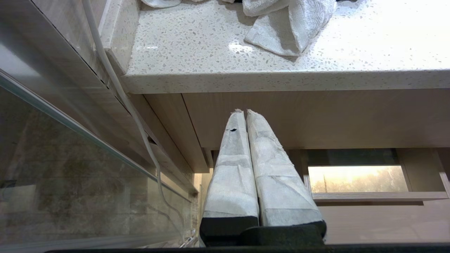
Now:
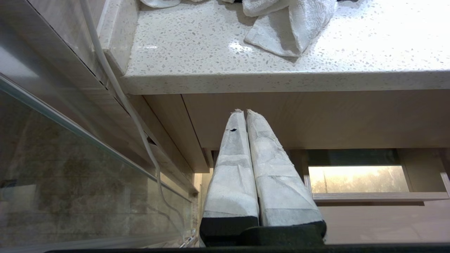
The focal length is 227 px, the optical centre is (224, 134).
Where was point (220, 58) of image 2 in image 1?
[220, 58]
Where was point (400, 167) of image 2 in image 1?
[399, 167]
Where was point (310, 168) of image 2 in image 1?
[309, 168]
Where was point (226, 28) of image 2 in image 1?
[227, 27]
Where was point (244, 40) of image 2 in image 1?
[244, 40]
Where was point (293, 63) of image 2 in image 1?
[293, 62]
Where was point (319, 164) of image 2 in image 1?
[318, 164]
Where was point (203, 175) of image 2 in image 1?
[203, 175]
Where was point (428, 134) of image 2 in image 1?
[427, 133]
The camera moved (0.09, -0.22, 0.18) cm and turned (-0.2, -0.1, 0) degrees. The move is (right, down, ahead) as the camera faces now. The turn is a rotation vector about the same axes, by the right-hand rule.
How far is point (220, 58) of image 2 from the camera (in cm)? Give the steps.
In image 1: (220, 58)
Lens distortion: small
With the camera's turn undone = (220, 58) rotated by (0.2, 0.1, 0) degrees = (220, 57)
Disparity in y = 57 - 58 = -1 px, too small to triangulate
Depth ≈ 26.0 cm
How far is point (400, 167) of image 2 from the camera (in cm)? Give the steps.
In image 1: (399, 167)
Lens distortion: small
With the camera's turn undone = (399, 167) rotated by (0.2, 0.1, 0) degrees = (400, 166)
Disparity in y = 166 - 167 = -1 px, too small to triangulate
Depth ≈ 80.3 cm
